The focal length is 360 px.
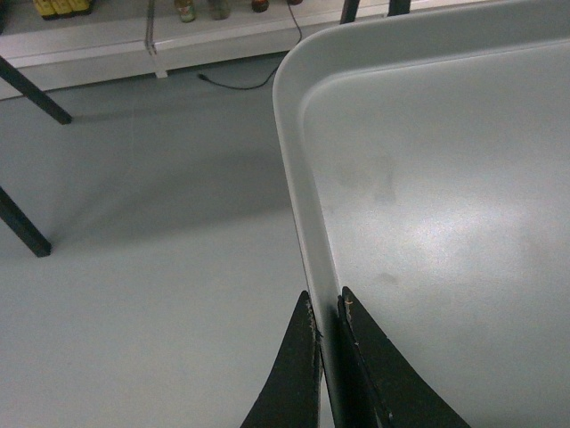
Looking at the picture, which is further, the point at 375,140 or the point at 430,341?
the point at 375,140

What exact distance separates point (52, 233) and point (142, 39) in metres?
0.756

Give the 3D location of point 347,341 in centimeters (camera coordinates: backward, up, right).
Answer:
(-8.1, -2.8, 1.3)

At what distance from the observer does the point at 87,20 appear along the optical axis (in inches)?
54.61

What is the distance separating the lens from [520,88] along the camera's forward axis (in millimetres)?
133

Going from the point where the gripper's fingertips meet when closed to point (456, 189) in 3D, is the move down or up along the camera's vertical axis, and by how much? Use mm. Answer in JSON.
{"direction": "up", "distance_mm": 33}

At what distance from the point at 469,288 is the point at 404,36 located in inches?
3.76

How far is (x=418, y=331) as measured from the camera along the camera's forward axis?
9.9cm

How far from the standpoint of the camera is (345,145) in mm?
129

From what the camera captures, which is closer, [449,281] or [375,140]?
[449,281]

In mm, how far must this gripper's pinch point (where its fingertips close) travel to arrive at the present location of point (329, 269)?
11

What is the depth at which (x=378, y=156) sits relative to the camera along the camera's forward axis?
0.411 feet

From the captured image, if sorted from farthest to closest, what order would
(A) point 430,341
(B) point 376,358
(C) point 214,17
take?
(C) point 214,17 > (A) point 430,341 > (B) point 376,358

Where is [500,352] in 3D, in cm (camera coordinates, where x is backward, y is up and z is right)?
(-9.5, -3.6, 5.7)

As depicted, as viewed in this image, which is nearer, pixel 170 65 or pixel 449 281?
pixel 449 281

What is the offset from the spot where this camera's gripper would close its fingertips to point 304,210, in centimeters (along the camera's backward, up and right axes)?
(-1.0, 2.6, -0.4)

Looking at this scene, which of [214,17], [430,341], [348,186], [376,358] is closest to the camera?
[376,358]

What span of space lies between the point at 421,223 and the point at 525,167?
4.3cm

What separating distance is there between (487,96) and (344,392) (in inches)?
4.62

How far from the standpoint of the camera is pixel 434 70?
14.0cm

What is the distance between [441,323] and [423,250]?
0.86 inches

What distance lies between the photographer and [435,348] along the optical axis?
0.096m

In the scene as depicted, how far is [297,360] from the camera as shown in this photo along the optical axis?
7.1cm

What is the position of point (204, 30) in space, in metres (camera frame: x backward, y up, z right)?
(-1.321, 0.702, -0.311)

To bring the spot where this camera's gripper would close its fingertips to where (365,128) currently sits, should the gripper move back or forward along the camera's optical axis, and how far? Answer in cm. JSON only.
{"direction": "forward", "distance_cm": 3.1}

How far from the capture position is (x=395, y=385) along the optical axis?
0.065 m

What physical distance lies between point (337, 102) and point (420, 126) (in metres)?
0.032
